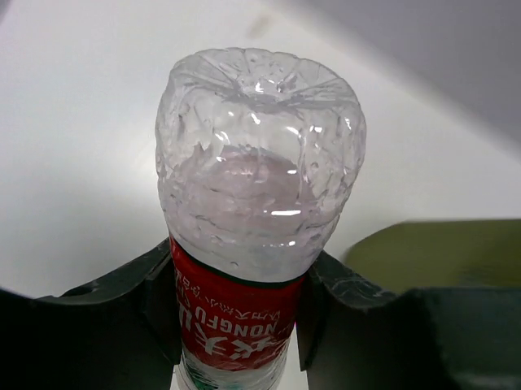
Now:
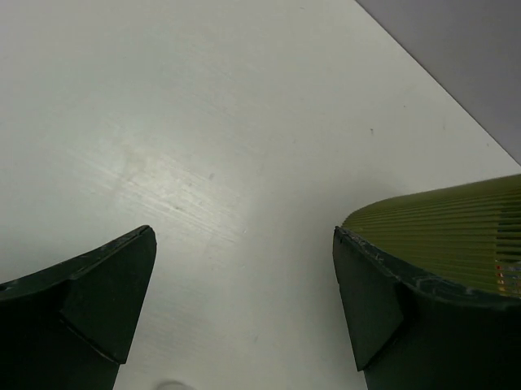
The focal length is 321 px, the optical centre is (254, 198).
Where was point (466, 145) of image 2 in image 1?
[477, 149]
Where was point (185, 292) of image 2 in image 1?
hidden
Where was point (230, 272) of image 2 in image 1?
hidden
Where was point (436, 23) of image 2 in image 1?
[432, 44]
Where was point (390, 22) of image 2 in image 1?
[386, 44]
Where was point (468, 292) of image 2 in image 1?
on the gripper
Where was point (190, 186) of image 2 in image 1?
hidden
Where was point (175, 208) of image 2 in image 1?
hidden
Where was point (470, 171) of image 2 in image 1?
[481, 174]
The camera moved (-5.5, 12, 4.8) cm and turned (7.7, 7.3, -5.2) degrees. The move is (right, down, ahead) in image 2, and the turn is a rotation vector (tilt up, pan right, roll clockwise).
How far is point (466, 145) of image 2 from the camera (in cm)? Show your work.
Same point in image 1: (477, 149)
Lens distortion: small
With the camera's turn undone = (477, 149) rotated by (-7.7, -7.3, 5.2) degrees = (421, 211)
Shift in y = 211 - 145 = 66 px
Pixels from centre = 211 - 198 = 13 px
Depth = (focal length * move down - pixels from centre * move ahead) / shift = (321 * 12 - 13 * 4.8) / 66 = (3852 - 62.4) / 66 = 3789.6 / 66 = 57.4 cm
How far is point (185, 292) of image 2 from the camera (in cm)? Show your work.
Same point in image 1: hidden, so can't triangulate
Depth by eye ~ 32.8 cm
